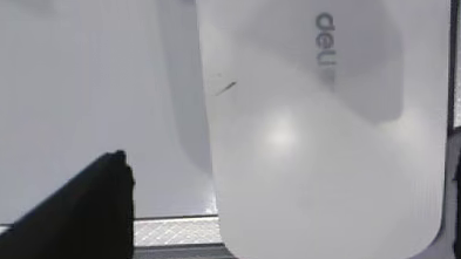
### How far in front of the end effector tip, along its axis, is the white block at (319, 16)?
approximately 35mm

